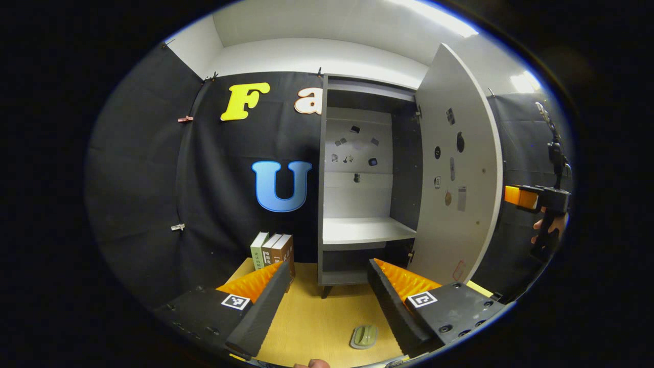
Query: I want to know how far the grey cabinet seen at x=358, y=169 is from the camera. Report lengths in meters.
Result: 0.83 meters
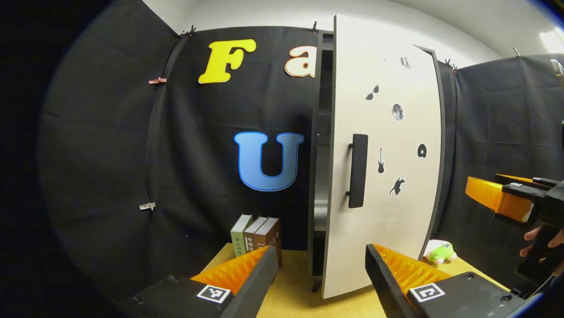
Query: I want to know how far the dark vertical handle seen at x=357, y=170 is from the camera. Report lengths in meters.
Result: 0.34 meters
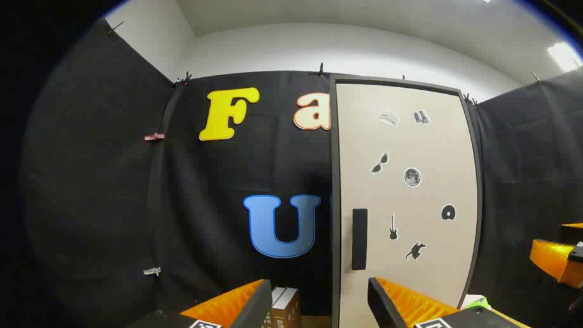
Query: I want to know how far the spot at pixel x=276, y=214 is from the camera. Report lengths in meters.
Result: 0.85 meters
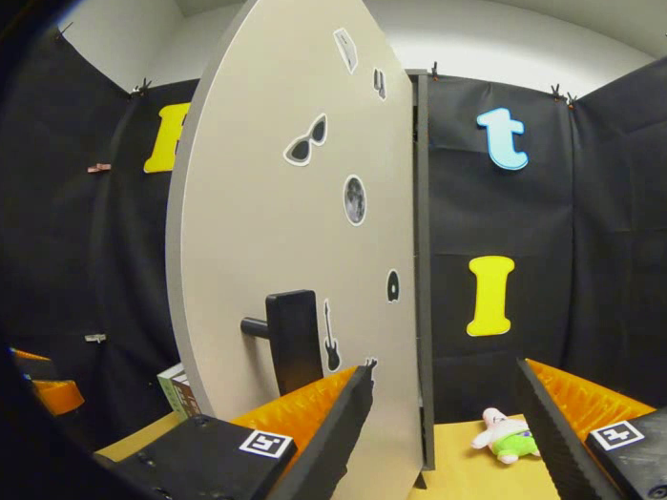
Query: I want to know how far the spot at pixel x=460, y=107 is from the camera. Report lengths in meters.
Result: 0.95 meters
